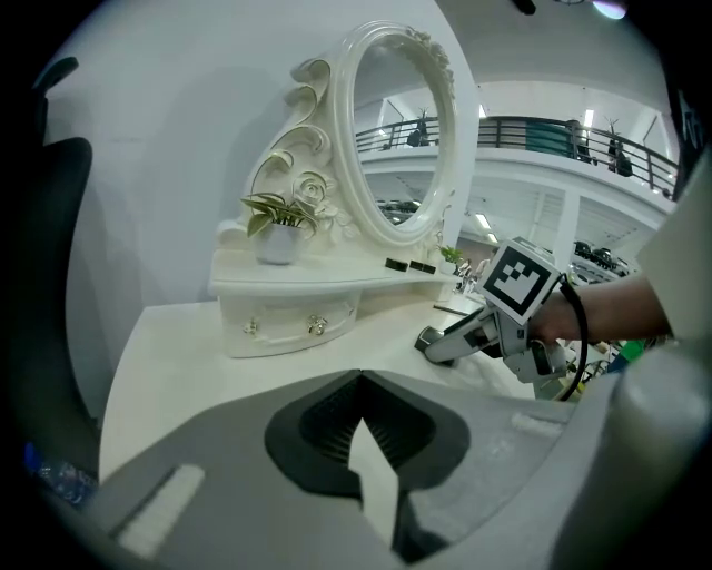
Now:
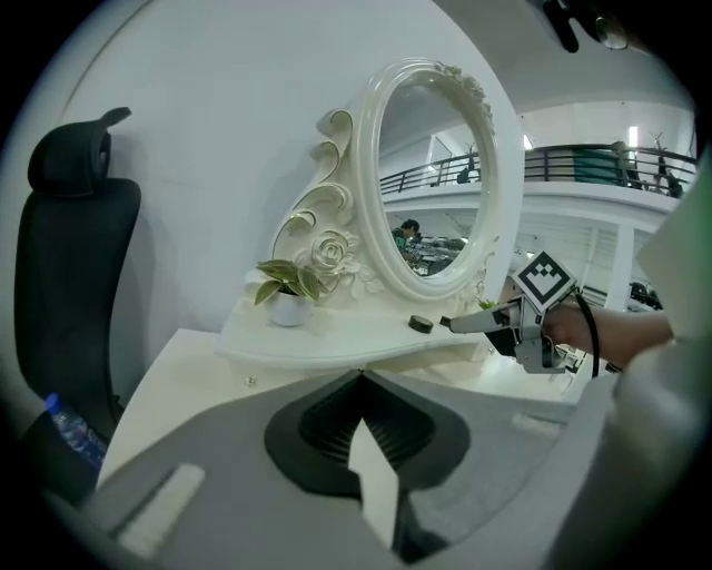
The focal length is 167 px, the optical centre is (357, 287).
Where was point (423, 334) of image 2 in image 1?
[400, 272]
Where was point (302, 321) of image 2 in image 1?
[292, 258]
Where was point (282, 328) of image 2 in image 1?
[276, 266]
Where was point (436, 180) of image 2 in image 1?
[388, 144]
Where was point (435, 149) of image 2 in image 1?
[387, 113]
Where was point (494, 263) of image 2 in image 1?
[450, 215]
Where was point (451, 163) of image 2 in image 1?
[402, 127]
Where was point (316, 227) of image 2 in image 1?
[294, 169]
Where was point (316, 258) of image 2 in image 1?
[297, 198]
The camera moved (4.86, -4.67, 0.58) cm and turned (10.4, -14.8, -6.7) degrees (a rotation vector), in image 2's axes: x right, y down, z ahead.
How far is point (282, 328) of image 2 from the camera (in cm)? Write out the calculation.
Match in image 1: (276, 266)
Lens distortion: small
Corrected for the turn = (276, 266) rotated by (-10.4, 14.8, 6.7) degrees = (326, 291)
Parallax in x = 326 - 282 = 44 px
Pixels from centre = 326 - 357 = -31 px
Depth = (focal length × move right - pixels from centre × move ahead) / parallax = (167 × 4.86 - (-31) × 0.58) / 44 = (811.62 - (-17.98)) / 44 = 829.6 / 44 = 18.9 cm
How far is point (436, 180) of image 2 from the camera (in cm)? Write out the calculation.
Match in image 1: (388, 144)
Lens distortion: too large to triangulate
Estimated depth ≈ 348.9 cm
